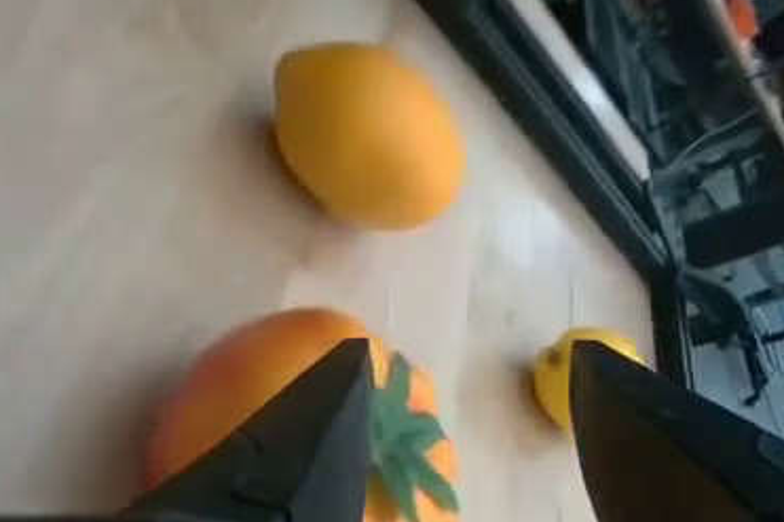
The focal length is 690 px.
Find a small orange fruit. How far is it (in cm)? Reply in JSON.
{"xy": [368, 136], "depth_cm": 22.9}
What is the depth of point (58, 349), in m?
0.167
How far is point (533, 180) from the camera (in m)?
0.428
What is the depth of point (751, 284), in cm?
400.7
